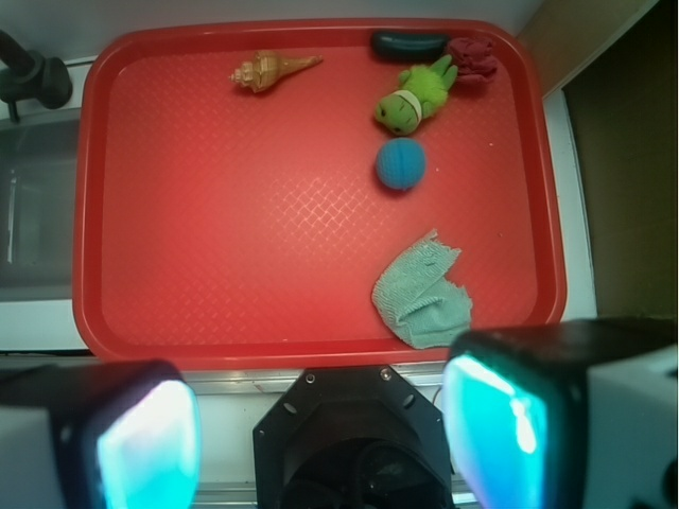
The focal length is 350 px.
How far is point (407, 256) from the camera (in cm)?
28.2
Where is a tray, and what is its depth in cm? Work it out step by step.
Pixel: (212, 265)
Edges: (76, 200), (554, 186)
Span in pixels = sqrt((554 - 76)^2 + (200 - 186)^2) = 478 px
Real span ≈ 39.6 cm
Depth = focal length * real span / span in pixels = 350 * 39.6 / 478 = 29.0 cm
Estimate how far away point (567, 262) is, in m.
0.296
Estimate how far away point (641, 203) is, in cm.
24.4
